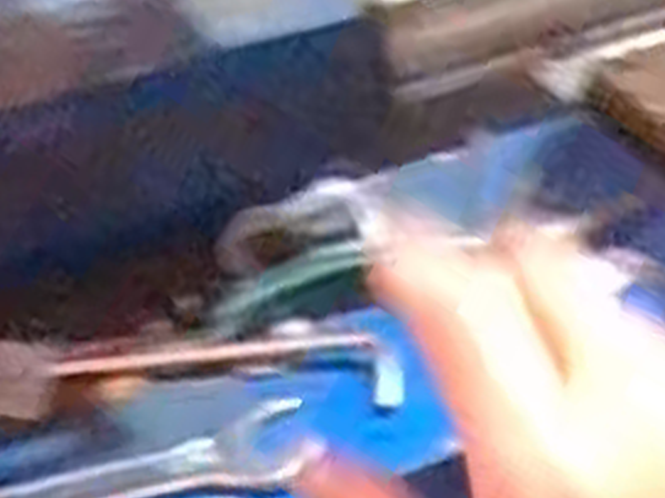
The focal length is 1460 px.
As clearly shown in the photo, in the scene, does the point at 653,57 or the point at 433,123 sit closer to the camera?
the point at 433,123

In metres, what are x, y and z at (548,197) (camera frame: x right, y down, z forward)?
(0.090, -0.021, 0.605)

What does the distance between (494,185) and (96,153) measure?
185mm

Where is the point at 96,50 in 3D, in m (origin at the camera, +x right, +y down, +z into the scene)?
(-0.080, -0.067, 0.499)

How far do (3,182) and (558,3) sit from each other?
26.6 centimetres

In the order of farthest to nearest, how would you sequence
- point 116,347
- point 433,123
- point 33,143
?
point 433,123
point 116,347
point 33,143

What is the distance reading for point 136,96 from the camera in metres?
0.50

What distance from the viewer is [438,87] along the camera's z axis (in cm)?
64.2

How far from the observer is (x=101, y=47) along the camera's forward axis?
1.642 ft

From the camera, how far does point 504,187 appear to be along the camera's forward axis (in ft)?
2.01

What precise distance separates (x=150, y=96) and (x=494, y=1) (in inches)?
7.32

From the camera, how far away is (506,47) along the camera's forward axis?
643mm

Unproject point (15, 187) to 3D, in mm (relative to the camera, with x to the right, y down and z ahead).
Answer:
(-107, -21, 498)

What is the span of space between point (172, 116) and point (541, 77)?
0.23 meters

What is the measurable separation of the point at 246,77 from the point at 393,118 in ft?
0.46

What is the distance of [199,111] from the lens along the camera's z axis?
509 millimetres

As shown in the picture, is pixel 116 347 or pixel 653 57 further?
pixel 653 57

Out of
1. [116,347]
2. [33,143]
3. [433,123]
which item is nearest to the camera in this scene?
[33,143]

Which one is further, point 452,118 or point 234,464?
point 452,118

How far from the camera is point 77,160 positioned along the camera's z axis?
501 mm

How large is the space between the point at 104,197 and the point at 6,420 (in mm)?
91

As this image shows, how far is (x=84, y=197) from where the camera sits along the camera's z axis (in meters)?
0.51

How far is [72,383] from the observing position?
1.760 feet
